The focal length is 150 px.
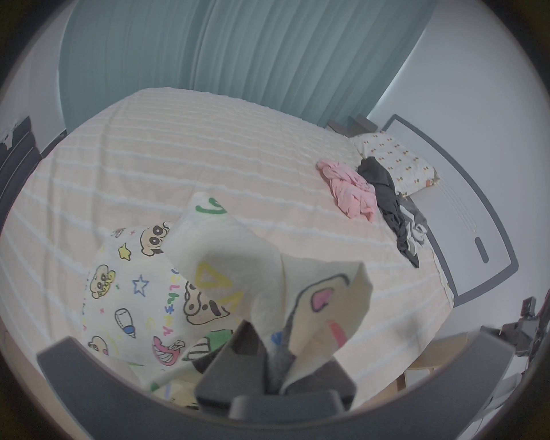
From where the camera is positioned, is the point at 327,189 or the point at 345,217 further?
the point at 327,189

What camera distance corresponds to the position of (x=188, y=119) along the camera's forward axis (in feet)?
1.533

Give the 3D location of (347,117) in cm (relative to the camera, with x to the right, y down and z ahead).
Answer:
(81.1, -114.0, 133.7)

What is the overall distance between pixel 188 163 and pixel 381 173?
729 millimetres

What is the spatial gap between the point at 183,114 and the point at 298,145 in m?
0.529

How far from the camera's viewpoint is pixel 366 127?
3.853ft

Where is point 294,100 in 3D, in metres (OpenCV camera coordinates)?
(0.173, -1.068, 1.092)

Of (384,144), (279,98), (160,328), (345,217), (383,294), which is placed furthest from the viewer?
(279,98)

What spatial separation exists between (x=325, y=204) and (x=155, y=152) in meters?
0.503

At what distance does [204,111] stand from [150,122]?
0.256 metres

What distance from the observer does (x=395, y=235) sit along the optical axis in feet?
1.593

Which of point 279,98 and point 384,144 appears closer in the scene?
point 384,144

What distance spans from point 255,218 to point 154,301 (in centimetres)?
22.8

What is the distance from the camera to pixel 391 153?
85.3 cm

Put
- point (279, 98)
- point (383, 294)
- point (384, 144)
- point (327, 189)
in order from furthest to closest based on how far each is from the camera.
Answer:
1. point (279, 98)
2. point (384, 144)
3. point (327, 189)
4. point (383, 294)

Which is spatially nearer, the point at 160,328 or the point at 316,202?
the point at 160,328

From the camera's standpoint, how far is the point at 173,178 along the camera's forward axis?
287mm

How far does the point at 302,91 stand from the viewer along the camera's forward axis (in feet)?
3.362

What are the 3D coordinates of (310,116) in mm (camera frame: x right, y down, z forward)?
(342, -1006, 1234)

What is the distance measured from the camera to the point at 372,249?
38.3 centimetres

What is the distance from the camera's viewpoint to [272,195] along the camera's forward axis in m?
0.364

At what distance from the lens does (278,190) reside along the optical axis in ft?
1.251

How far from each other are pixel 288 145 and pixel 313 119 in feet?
3.324
